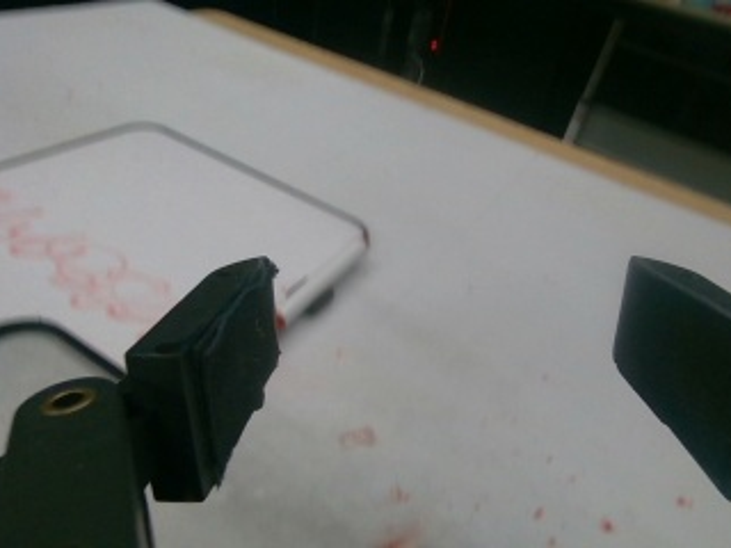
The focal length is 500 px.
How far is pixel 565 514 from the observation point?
18.8 cm

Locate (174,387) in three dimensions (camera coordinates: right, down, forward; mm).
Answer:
(-25, 15, 68)

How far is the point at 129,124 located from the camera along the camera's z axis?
1.242 feet

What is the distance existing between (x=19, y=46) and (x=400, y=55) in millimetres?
1679

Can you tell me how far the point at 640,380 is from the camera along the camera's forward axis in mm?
89

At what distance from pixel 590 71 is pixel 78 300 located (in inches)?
66.83

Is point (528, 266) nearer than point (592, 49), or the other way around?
point (528, 266)

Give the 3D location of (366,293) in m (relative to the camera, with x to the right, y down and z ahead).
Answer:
(0.001, 0.010, 0.271)

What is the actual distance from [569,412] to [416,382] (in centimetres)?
7.4

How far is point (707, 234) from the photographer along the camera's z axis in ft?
1.248

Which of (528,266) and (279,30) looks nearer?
(528,266)

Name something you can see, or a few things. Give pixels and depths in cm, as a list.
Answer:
- whiteboard [97, 240]: 27.0 cm

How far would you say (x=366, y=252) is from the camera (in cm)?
30.0

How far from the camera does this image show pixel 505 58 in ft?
5.840

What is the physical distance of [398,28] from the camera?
1.846m

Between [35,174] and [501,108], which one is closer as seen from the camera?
[35,174]

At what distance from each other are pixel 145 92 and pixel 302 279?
0.869ft

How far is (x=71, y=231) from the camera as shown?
0.274 metres
